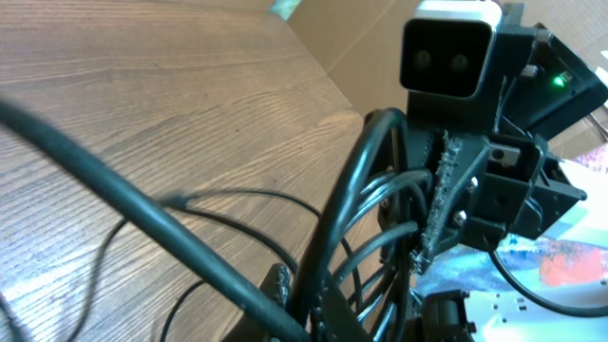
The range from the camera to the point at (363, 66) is 921 mm.
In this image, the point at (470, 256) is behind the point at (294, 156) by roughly 334 mm.
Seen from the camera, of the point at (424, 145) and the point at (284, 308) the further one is the point at (424, 145).
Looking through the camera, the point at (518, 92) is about 214 mm away.
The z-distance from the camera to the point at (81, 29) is 461 mm.
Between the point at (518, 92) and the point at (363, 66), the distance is 753 mm.
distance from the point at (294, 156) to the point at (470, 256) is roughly 711 mm
